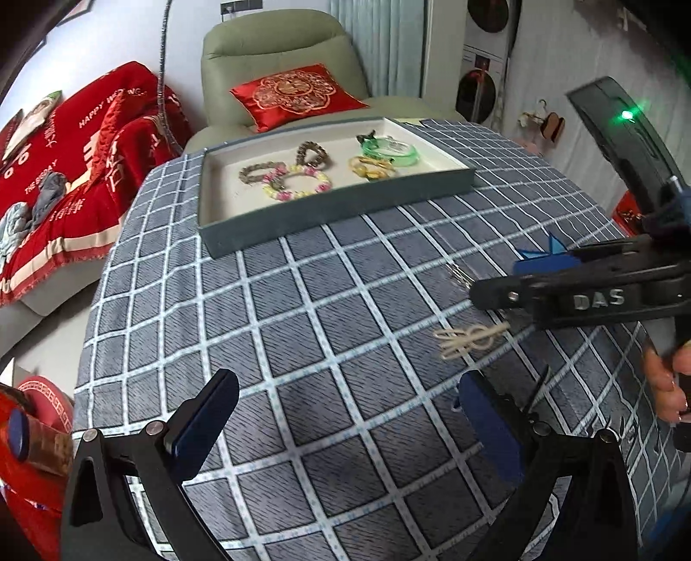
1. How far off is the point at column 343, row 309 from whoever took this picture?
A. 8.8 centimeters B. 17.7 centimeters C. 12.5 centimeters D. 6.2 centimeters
B. 17.7 centimeters
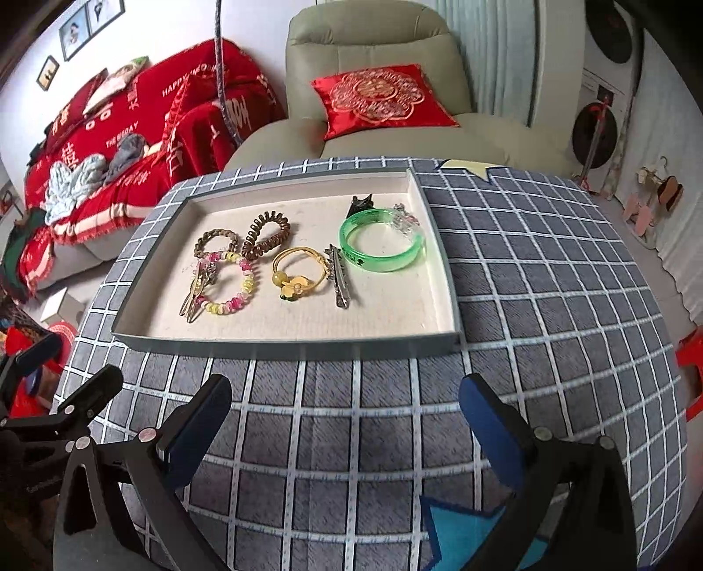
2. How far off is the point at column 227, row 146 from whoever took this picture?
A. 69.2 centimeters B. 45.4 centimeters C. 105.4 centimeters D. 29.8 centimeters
A. 69.2 centimeters
